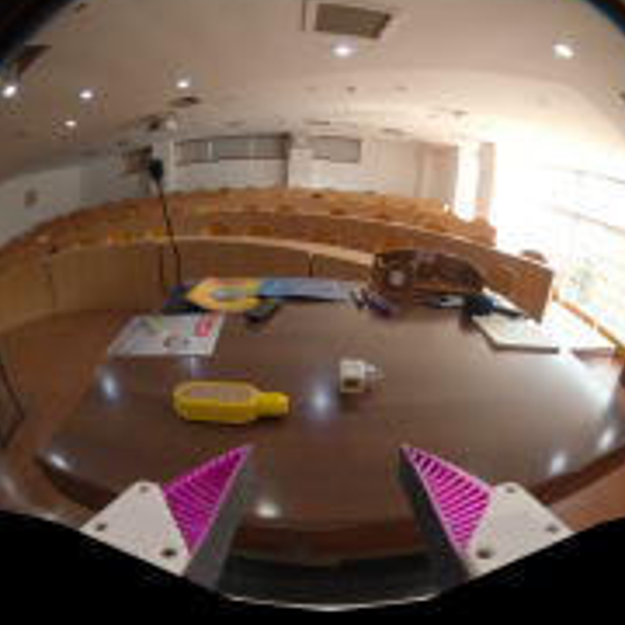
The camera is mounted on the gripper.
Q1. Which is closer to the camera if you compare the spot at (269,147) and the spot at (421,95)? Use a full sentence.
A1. Of the spot at (269,147) and the spot at (421,95), the lower depth value goes to the spot at (421,95).

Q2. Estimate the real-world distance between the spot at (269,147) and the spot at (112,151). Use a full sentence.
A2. The spot at (269,147) and the spot at (112,151) are 4.00 metres apart.

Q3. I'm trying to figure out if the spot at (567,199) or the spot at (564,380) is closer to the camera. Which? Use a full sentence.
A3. Of the spot at (567,199) and the spot at (564,380), the lower depth value goes to the spot at (564,380).

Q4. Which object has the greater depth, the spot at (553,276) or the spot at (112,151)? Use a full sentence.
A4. Of the spot at (553,276) and the spot at (112,151), the camera is farther from the spot at (112,151).

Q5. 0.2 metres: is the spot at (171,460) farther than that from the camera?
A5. yes

